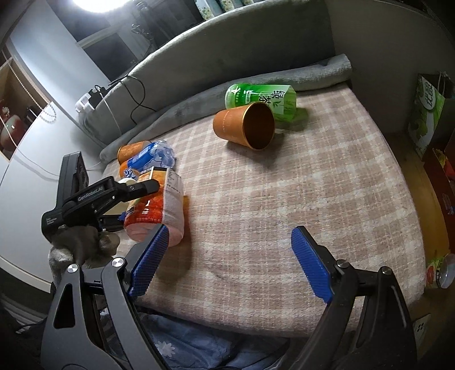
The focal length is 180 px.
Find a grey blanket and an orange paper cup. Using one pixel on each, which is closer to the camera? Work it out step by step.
Grey blanket: at (335, 70), depth ≈ 22.6 cm
Orange paper cup: at (256, 129), depth ≈ 27.0 cm
Compare the depths: 22.6 < 27.0
Closer to the camera: grey blanket
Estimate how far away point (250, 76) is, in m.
0.336
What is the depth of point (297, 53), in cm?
27.0
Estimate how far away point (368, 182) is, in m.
0.157
